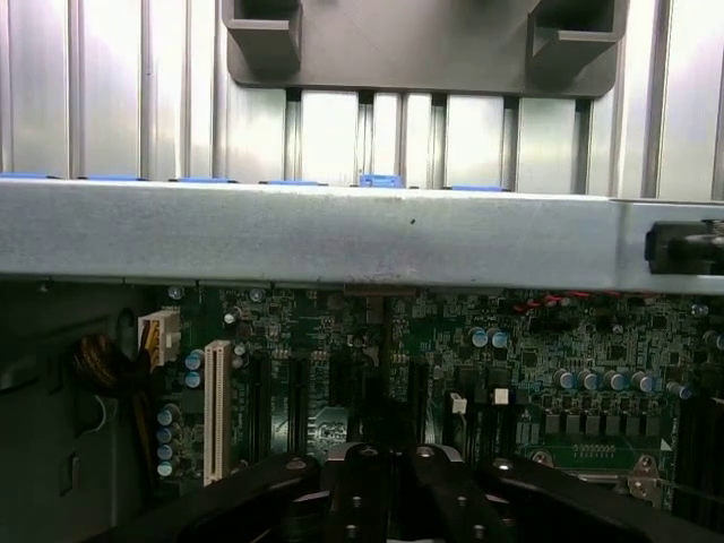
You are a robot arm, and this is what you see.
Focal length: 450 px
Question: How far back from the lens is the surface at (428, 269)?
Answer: Around 7.9 cm.

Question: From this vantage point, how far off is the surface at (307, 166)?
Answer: The surface at (307, 166) sits about 24.7 cm away.

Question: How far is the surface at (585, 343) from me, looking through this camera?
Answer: Roughly 23.2 cm from the viewpoint.

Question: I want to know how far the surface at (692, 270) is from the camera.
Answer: Estimated at 8.0 cm.

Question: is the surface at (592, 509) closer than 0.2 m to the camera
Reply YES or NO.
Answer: YES

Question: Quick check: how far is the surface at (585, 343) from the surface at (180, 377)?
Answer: Around 21.3 cm.

